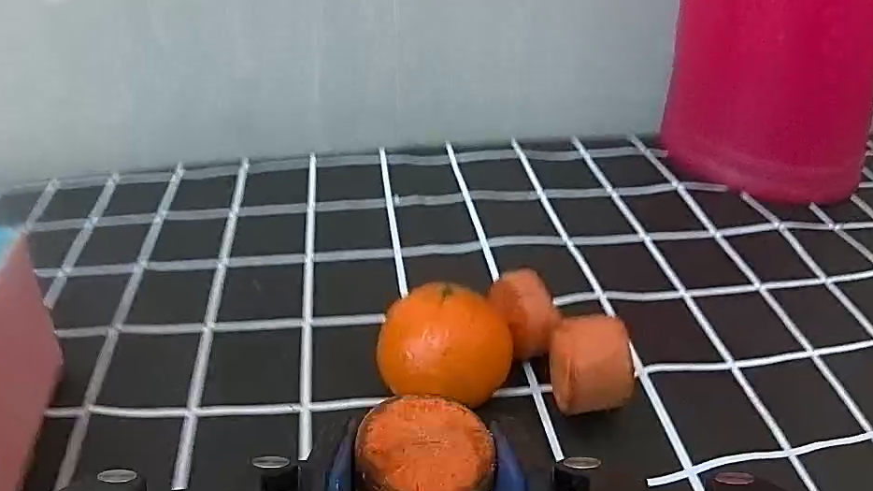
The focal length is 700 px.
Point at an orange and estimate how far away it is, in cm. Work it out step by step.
Pixel: (443, 342)
Opposite edges: (380, 331), (513, 353)
Size in pixels = sqrt((513 - 380)^2 + (353 - 331)^2) = 135 px
Actual size: about 4.3 cm
Distance = focal length * actual size / size in pixels = 700 * 4.3 / 135 = 22.3 cm
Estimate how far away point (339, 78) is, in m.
0.418
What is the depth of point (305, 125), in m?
0.429
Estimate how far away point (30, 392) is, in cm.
20.8
